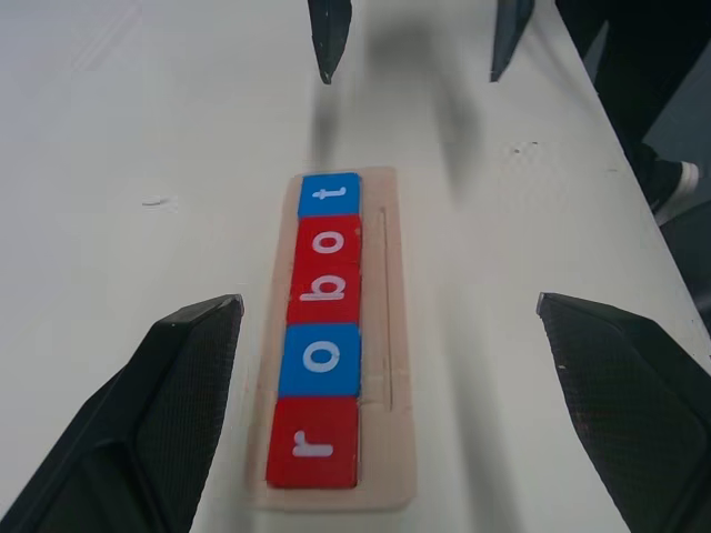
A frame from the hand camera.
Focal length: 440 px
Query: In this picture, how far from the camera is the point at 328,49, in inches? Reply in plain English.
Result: 7.9 inches, roughly.
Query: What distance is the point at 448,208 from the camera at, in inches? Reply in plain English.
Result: That's 8.7 inches.
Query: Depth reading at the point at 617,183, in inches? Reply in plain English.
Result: Roughly 8.7 inches.
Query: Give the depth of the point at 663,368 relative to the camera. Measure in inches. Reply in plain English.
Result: About 2.6 inches.
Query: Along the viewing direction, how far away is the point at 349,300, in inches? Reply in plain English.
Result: It's about 6.8 inches away.
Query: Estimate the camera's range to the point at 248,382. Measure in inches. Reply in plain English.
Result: 6.8 inches from the camera.
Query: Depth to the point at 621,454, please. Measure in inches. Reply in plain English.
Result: Depth: 2.9 inches.
